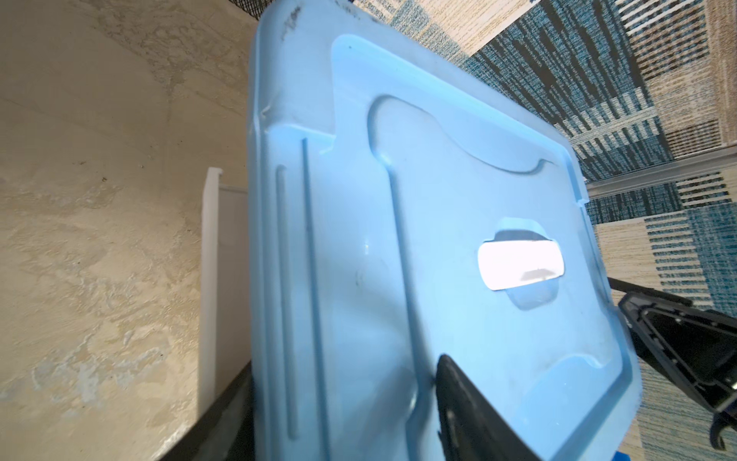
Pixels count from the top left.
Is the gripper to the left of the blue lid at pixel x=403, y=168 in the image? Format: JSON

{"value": true}

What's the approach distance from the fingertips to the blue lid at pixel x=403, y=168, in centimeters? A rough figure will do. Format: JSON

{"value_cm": 6}

